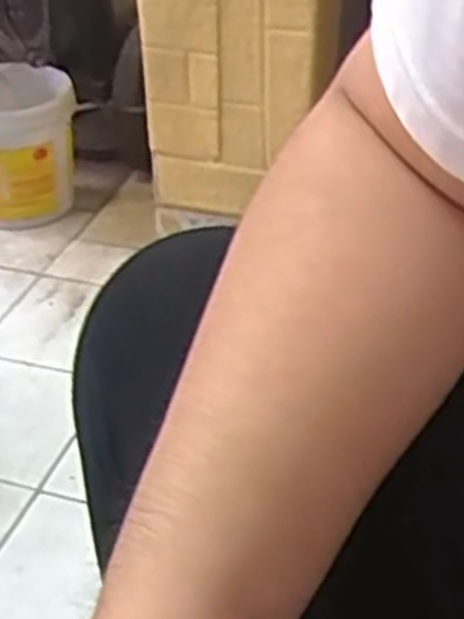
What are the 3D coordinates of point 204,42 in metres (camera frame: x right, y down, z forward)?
(-0.036, -0.350, 1.267)

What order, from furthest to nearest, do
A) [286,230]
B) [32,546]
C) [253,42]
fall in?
1. [253,42]
2. [32,546]
3. [286,230]

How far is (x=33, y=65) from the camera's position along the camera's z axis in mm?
1476

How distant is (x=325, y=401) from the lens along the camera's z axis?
297 mm

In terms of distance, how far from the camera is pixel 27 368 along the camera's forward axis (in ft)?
3.986

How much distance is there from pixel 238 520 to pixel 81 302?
3.583ft

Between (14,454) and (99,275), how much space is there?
0.397m

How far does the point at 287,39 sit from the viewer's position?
121.4 centimetres

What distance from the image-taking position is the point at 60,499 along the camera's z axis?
1.027m

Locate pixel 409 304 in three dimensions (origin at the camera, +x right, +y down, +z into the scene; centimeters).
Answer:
(5.9, -0.2, 32.0)

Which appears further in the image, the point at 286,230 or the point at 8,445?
the point at 8,445

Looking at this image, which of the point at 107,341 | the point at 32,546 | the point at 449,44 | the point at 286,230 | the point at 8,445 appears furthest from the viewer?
the point at 8,445

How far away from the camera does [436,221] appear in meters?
0.332

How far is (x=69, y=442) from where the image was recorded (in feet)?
3.546

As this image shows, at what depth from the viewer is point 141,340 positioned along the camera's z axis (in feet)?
1.350

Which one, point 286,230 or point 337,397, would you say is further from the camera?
point 286,230

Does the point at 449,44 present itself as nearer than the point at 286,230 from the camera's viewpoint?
Yes

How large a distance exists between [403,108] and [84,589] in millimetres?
753

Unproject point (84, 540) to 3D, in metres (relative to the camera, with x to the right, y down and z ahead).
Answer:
(-0.157, 0.247, 0.996)

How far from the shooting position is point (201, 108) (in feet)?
4.308

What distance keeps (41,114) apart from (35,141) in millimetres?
43

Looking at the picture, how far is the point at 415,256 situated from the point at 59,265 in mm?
1156

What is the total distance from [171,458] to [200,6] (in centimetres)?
105.0
